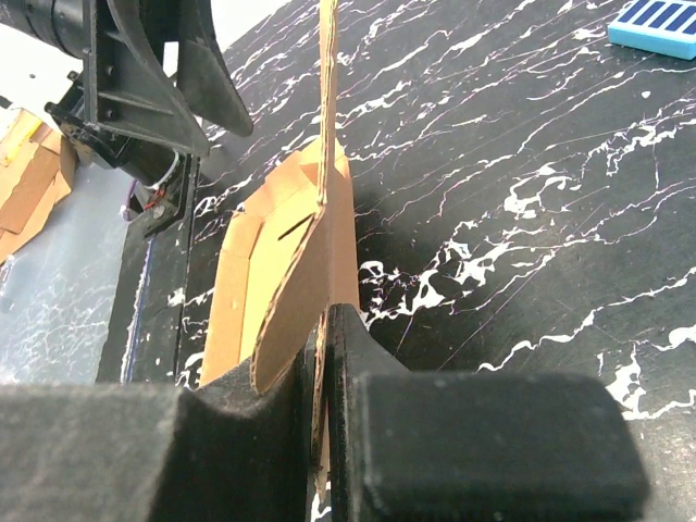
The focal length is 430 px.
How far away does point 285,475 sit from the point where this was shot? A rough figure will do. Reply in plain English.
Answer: 3 inches or so.
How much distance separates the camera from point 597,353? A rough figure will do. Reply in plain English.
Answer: 8 inches or so.
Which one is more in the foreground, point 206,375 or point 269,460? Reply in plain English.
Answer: Point 269,460, I think.
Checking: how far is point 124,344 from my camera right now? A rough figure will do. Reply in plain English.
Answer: Maybe 18 inches.
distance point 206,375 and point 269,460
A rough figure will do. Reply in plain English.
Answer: It's about 11 inches.
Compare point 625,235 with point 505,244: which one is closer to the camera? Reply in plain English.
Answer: That would be point 625,235.
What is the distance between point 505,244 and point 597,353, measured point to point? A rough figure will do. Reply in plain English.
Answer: approx 3 inches
